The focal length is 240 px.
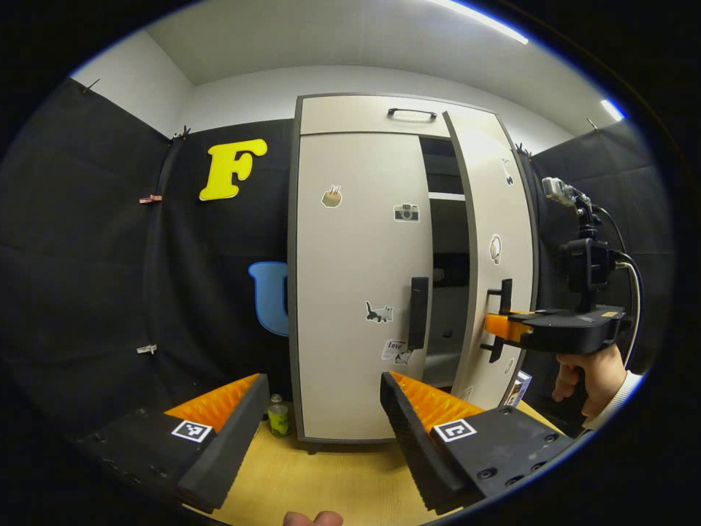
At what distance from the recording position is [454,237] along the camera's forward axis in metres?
0.722

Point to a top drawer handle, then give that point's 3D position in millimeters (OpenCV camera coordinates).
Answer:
(412, 113), at (158, -390, 425)

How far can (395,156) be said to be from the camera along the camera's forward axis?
0.422 metres

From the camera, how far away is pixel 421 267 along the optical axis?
41.7cm

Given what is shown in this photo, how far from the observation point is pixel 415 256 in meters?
0.417

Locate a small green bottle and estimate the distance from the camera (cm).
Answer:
[277,418], 56.6 cm

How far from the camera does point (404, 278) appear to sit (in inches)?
16.41

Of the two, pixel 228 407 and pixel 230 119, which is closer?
pixel 228 407

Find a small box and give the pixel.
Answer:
(518,389)

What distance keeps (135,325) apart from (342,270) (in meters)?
0.859

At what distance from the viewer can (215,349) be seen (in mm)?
786

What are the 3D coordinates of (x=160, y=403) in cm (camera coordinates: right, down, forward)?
(-81.0, 71.5, 58.1)

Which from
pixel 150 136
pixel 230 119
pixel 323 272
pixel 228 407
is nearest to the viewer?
pixel 228 407

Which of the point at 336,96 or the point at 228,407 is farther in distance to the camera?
the point at 336,96

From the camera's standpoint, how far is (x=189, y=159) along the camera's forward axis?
0.754m

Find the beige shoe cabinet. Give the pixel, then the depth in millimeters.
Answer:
(360, 117), 424 millimeters

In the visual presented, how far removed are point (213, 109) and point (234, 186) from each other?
0.600 meters

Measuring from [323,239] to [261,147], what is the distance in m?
0.693

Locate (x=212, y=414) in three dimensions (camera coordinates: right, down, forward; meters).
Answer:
(-0.064, 0.084, 0.075)

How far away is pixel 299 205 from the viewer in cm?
41.6

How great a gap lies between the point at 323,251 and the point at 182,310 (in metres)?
0.757

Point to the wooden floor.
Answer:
(324, 474)
